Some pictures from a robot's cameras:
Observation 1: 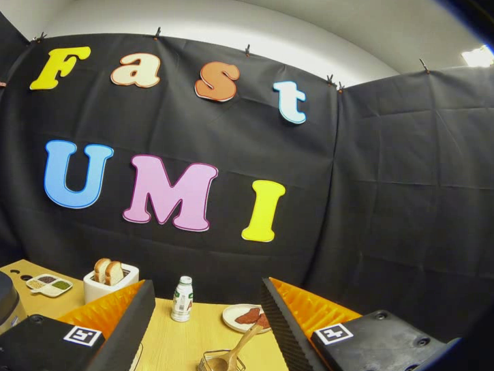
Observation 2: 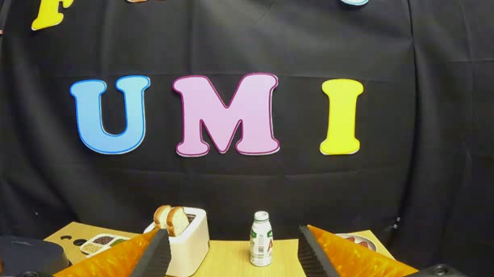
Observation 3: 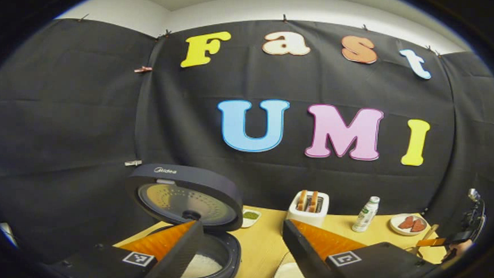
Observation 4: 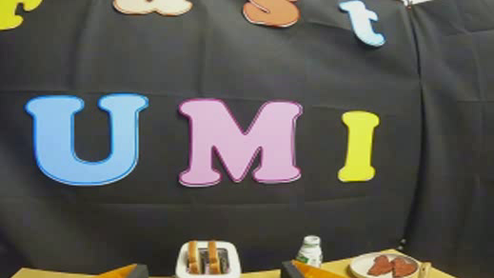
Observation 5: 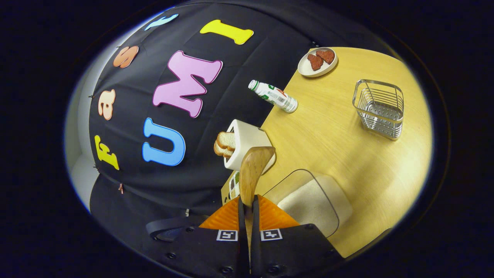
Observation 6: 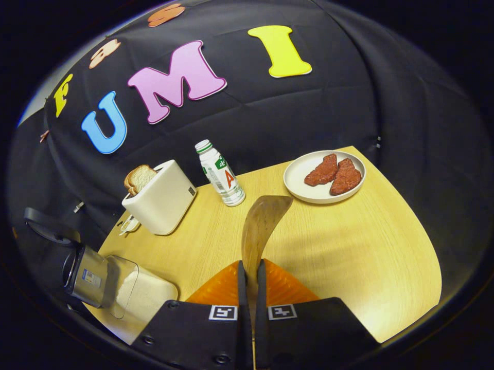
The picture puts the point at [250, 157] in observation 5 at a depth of 4 in.
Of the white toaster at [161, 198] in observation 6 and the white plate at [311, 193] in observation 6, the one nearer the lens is the white plate.
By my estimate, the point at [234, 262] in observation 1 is 37 in from the camera.
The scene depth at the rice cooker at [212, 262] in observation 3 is 14 in.
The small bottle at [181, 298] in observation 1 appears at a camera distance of 23 in.
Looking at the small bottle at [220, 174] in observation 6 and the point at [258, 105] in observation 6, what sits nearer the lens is the small bottle at [220, 174] in observation 6.
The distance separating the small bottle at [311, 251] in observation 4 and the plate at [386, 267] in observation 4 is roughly 10 in.
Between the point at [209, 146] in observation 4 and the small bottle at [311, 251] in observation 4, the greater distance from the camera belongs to the point at [209, 146] in observation 4.
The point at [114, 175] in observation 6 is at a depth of 27 in.
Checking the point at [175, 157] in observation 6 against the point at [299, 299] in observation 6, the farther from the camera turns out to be the point at [175, 157] in observation 6.
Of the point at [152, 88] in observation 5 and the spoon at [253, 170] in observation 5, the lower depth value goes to the spoon at [253, 170] in observation 5.
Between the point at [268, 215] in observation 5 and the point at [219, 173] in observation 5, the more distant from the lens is the point at [219, 173] in observation 5.
